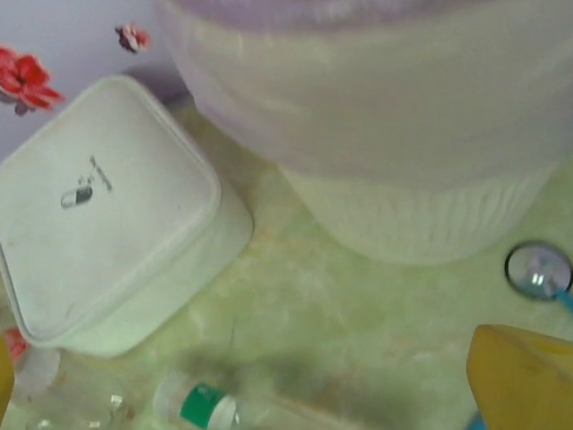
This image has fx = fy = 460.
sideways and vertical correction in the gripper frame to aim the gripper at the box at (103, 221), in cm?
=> The in-plane displacement from the gripper axis to the box at (103, 221) amounts to 12.2 centimetres left and 15.1 centimetres down.
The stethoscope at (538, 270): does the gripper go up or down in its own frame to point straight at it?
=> To aim directly at the stethoscope at (538, 270), the end effector must shift, in its own frame, down.
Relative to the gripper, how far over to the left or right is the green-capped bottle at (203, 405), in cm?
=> Lining my fingers up with the green-capped bottle at (203, 405) takes a sideways move of 2.3 centimetres left.
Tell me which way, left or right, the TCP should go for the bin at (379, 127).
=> With respect to the fingers, the bin at (379, 127) is located on the right.
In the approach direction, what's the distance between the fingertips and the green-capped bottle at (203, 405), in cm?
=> Looking down the gripper's axis, the fingertips are behind the green-capped bottle at (203, 405) by 18.2 centimetres.
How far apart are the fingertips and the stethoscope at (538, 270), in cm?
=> Measured from the fingertips, the stethoscope at (538, 270) is 36.1 centimetres away.
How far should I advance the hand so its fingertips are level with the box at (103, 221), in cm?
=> The forward offset of the box at (103, 221) from the gripper's fingertips along the approach axis is 30.8 centimetres.
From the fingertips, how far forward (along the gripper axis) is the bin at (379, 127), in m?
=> Counting only the direction the gripper points, the bin at (379, 127) is ahead of the jaw tips by 0.092 metres.
